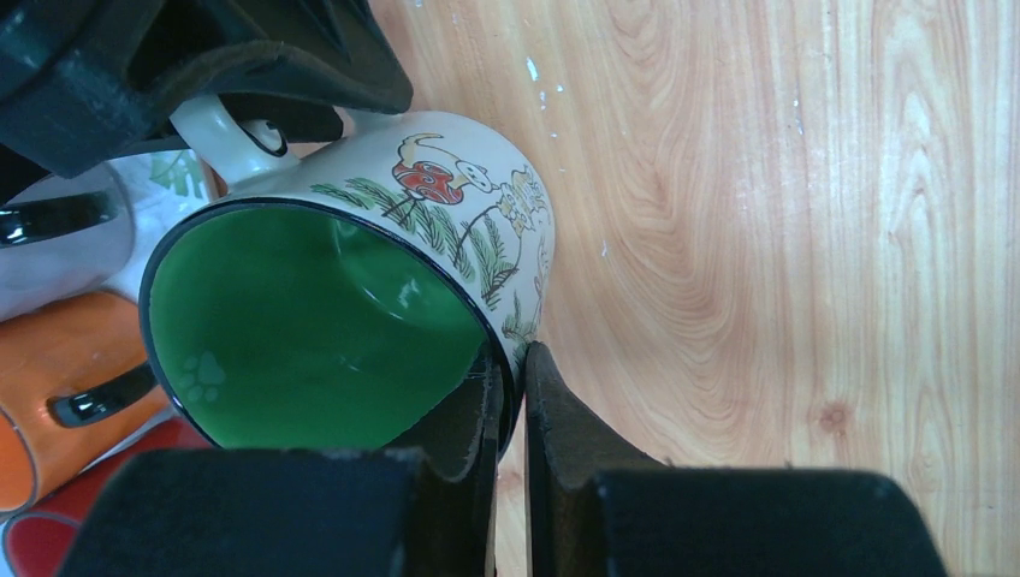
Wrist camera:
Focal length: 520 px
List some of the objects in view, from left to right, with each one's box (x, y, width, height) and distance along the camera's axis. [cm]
1. orange mug: [0, 292, 168, 225]; 24.4 cm
2. red mug: [2, 417, 207, 160]; 26.5 cm

